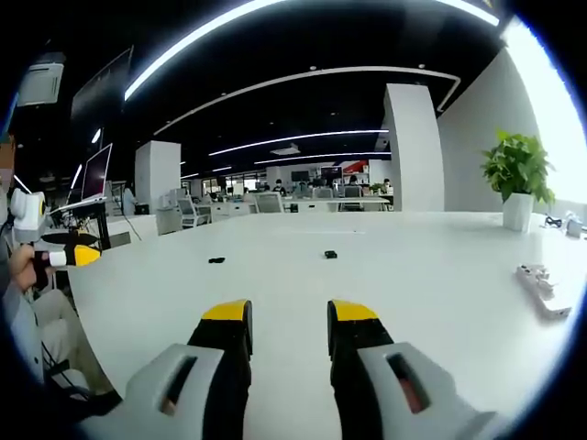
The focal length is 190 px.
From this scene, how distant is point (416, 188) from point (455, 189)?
92.1 centimetres

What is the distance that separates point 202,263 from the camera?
0.350 meters

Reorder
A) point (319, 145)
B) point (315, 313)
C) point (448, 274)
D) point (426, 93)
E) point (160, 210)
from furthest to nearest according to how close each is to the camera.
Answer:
point (319, 145)
point (160, 210)
point (426, 93)
point (448, 274)
point (315, 313)

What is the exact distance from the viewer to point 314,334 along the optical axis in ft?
0.501

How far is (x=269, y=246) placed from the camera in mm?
474

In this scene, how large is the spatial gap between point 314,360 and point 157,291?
23.4cm

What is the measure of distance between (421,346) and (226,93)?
145.64 inches

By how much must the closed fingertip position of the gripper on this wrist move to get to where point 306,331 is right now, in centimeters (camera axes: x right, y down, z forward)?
(0.2, 4.9, 3.0)

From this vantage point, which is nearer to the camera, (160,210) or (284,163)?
(160,210)

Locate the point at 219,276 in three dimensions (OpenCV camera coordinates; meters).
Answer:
(-0.119, 0.094, 0.291)

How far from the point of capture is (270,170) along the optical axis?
487.5 cm

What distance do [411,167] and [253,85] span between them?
290.0cm

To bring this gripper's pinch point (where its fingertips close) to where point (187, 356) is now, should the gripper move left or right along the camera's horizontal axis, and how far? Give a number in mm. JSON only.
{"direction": "left", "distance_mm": 51}

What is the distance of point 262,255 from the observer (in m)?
0.405

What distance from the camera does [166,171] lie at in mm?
4153

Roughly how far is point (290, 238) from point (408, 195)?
9.447 feet

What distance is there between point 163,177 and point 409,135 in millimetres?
5435

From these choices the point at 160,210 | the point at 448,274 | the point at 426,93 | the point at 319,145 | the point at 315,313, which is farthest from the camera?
the point at 319,145

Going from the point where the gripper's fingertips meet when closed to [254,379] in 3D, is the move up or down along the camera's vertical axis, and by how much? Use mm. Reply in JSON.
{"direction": "down", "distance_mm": 58}

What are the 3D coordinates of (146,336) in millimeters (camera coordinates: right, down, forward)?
(-143, 116, 121)

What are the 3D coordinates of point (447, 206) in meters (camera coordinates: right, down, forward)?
(2.997, -0.239, 2.869)

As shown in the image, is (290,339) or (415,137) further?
(415,137)

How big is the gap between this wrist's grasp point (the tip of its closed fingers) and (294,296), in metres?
0.108

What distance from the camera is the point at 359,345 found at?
60 millimetres

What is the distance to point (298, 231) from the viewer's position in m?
0.650

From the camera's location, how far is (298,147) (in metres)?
4.898
